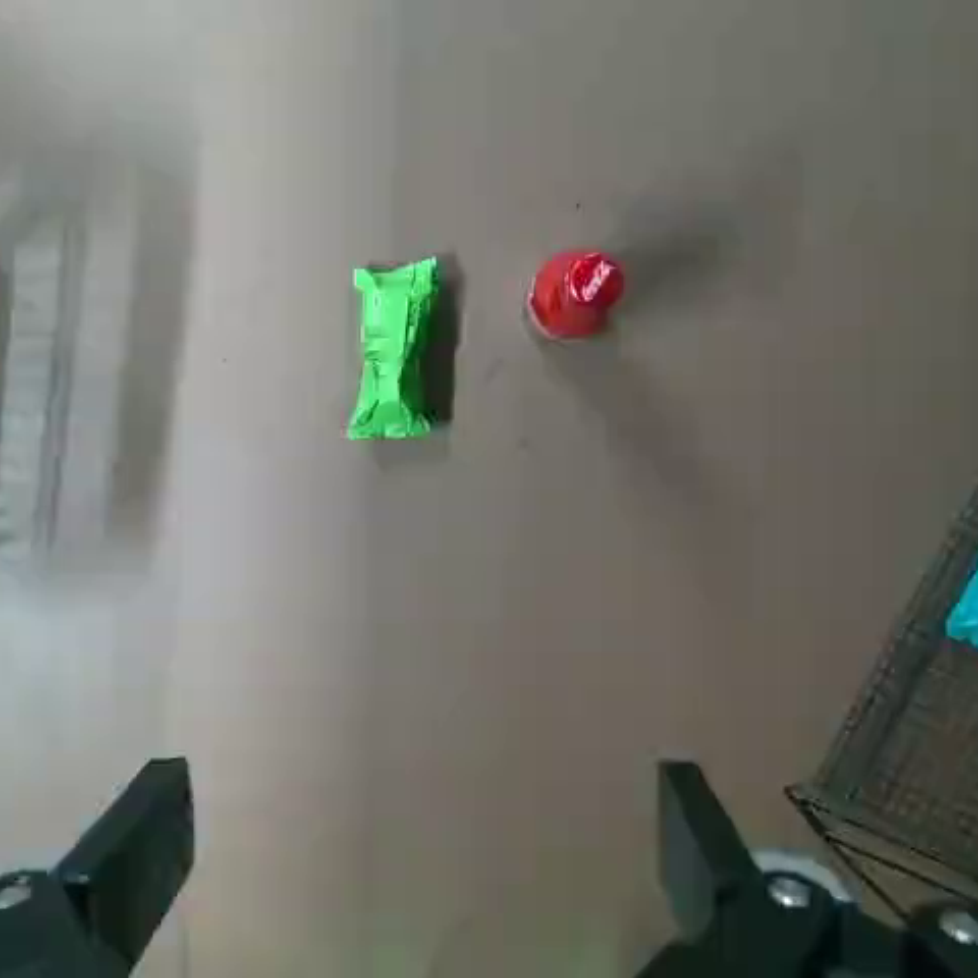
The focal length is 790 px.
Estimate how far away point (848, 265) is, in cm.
56.3
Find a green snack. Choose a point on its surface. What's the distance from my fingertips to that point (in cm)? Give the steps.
Where the fingertips would meet: pixel (430, 768), depth: about 15.6 cm
Green snack: pixel (400, 294), depth: about 54.5 cm
Ahead = object depth - fingertip depth = 54.5 - 15.6 = 38.9 cm
Right of the fingertips: about -4.2 cm
Down from the fingertips: about -19.2 cm
Distance = sqrt(ahead^2 + right^2 + down^2) = sqrt(38.9^2 + (-4.2)^2 + (-19.2)^2) = 43.6 cm
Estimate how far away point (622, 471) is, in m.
0.58
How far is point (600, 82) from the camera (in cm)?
54.4
